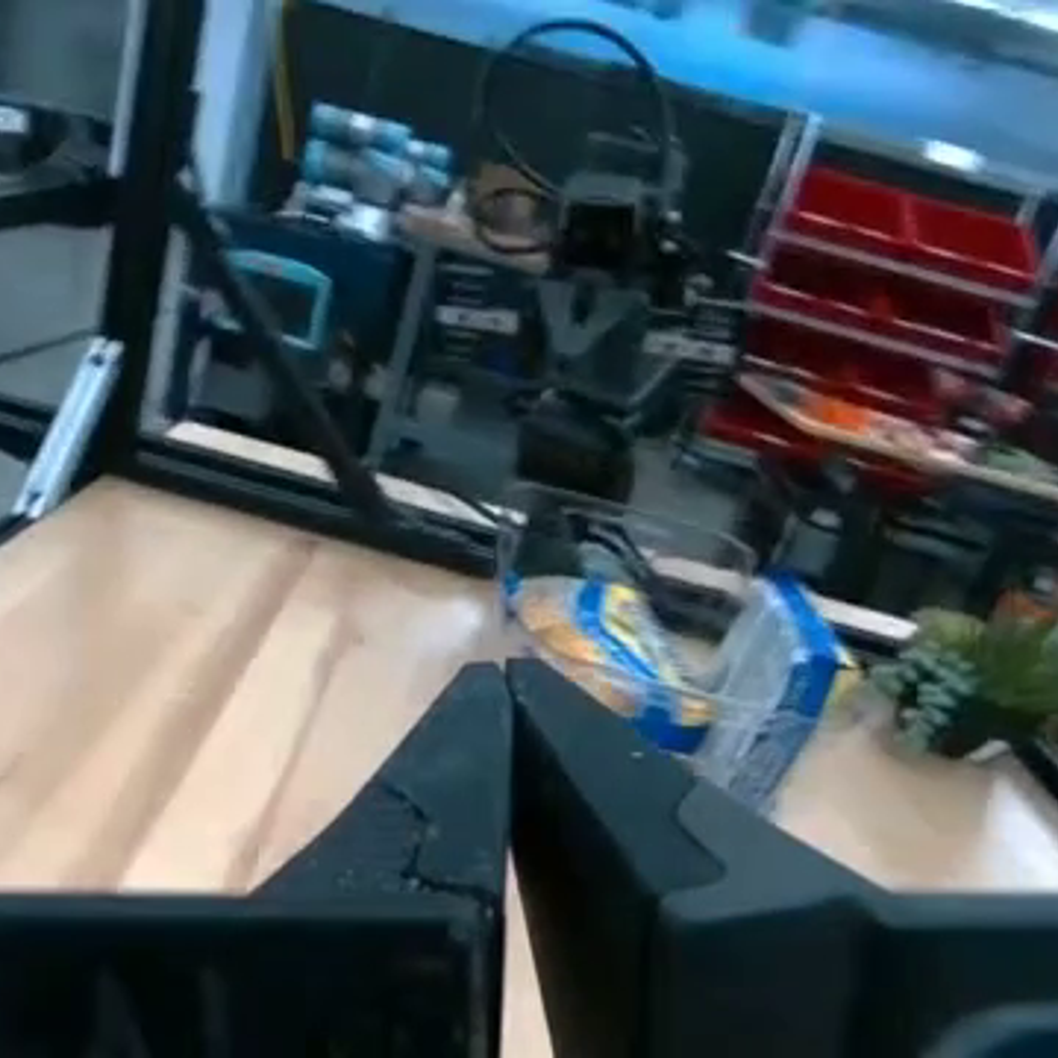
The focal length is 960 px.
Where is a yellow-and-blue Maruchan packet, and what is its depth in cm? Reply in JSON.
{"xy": [586, 615], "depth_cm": 55.5}
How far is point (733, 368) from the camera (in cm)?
53.7
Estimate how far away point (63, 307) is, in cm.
461.8
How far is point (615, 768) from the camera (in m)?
0.08
